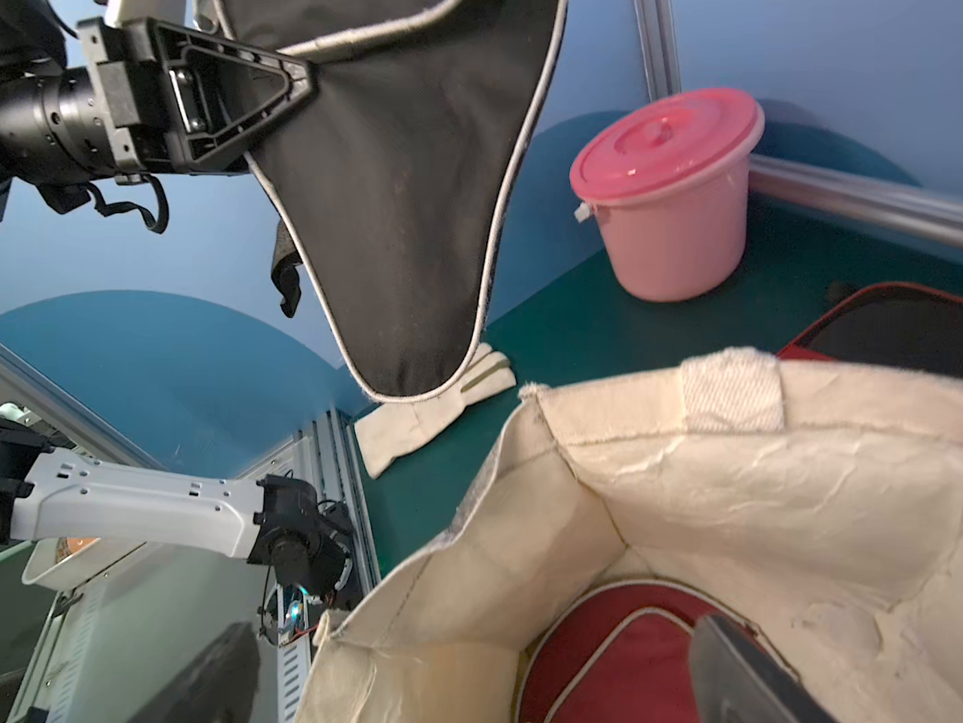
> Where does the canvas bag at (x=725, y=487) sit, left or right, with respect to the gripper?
Right.
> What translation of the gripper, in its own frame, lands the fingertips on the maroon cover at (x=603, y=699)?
Right 4.5 inches, then down 10.7 inches, then forward 6.4 inches.
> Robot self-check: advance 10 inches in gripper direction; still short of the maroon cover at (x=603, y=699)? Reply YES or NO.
NO.
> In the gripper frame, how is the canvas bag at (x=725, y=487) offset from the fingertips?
Right 5.3 inches, then down 2.1 inches, then forward 5.0 inches.
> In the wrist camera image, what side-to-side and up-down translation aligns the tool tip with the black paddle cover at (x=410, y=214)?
Left 1.0 inches, then up 2.3 inches.
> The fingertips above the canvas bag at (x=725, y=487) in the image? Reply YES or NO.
NO.
